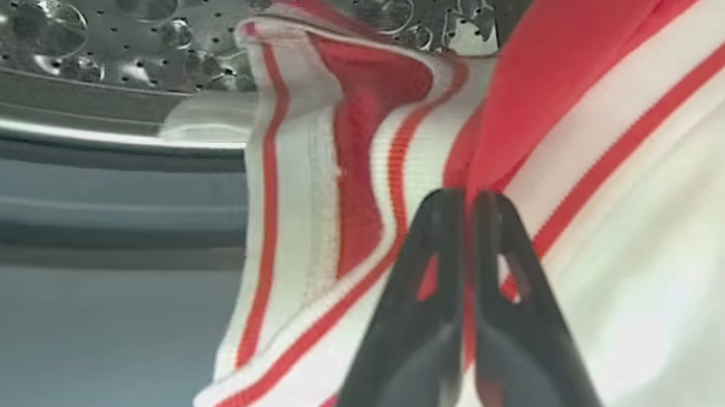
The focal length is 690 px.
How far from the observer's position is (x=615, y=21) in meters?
0.12

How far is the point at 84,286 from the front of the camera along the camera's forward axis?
167 millimetres

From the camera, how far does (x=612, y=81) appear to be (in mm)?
116

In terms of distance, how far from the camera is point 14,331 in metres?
0.16

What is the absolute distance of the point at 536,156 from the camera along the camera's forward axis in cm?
11.7
